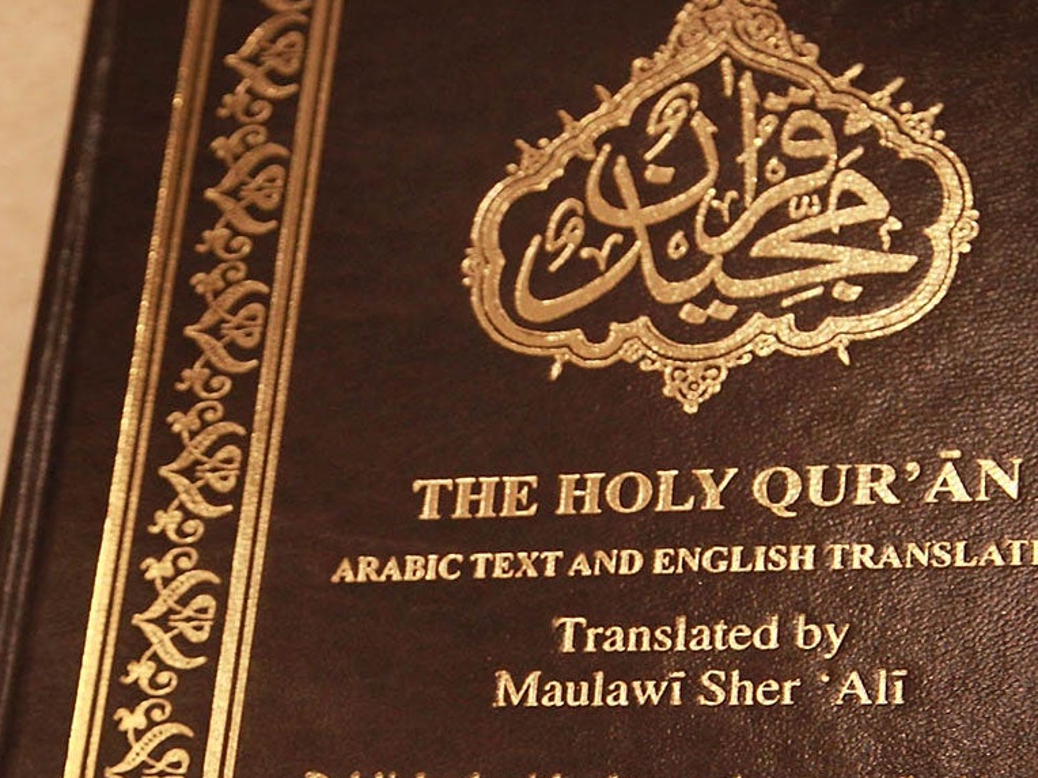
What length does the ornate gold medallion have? roughly 58 mm
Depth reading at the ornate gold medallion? roughly 370 mm
